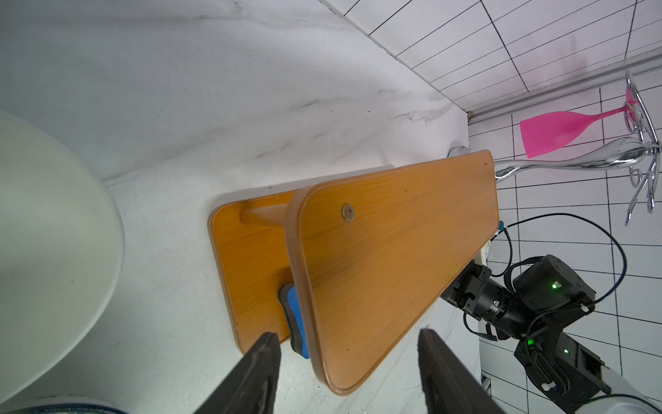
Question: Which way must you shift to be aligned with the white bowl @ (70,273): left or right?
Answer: left

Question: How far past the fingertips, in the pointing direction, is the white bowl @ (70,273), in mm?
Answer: 38 millimeters

